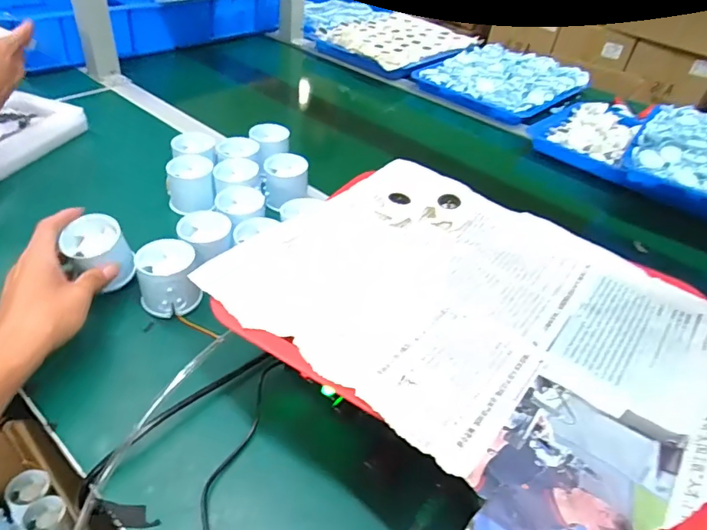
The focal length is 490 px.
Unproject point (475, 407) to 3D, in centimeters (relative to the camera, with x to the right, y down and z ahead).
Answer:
(7.6, 8.9, 31.0)

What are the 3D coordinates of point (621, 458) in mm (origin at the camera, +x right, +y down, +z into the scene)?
(157, 114, 294)

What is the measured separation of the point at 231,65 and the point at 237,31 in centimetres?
7.2

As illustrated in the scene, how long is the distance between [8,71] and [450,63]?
0.776m

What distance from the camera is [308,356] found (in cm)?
32.2

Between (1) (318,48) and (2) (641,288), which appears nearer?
(2) (641,288)

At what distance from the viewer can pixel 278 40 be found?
45.17 inches

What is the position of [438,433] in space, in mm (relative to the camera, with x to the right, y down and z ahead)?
(49, 98, 287)

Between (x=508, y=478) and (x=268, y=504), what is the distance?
16.4 centimetres

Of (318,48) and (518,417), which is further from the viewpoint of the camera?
(318,48)

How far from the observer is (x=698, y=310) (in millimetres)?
394

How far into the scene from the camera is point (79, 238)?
447mm

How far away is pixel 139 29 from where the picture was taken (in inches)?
36.30

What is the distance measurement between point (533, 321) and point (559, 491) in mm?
141

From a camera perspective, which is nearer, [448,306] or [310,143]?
[448,306]

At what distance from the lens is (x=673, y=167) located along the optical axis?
2.319 feet

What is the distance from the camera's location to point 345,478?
0.334 m

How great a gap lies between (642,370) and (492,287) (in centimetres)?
11.9

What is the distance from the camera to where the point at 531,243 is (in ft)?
1.467

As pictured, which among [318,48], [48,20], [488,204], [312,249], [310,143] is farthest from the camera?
[310,143]

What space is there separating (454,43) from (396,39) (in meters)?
0.141

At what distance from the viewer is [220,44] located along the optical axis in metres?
1.077

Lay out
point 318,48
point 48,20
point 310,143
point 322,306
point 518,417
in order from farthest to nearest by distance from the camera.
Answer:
point 310,143
point 318,48
point 48,20
point 322,306
point 518,417
